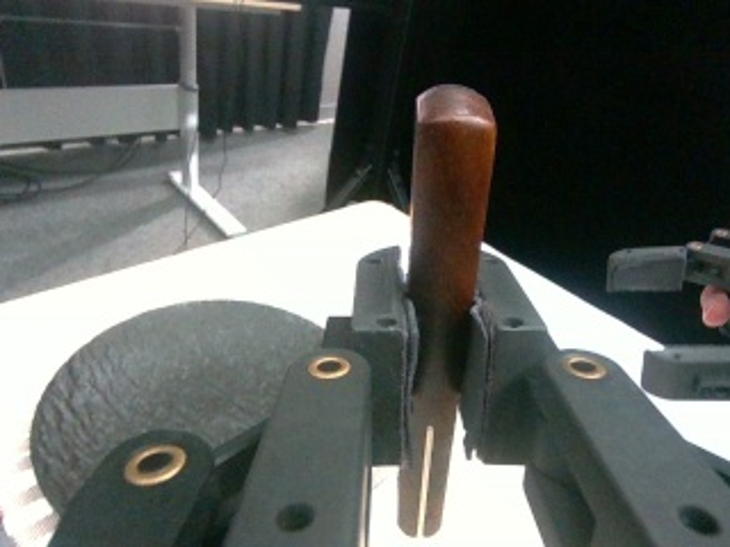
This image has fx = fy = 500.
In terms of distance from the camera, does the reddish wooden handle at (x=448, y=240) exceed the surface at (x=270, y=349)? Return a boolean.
false
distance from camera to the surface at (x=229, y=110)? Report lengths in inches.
91.6
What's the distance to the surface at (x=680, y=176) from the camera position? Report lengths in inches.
38.5
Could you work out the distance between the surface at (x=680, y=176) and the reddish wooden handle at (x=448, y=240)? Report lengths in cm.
111.2
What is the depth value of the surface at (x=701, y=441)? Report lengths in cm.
40.1
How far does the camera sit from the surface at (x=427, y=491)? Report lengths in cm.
10.3
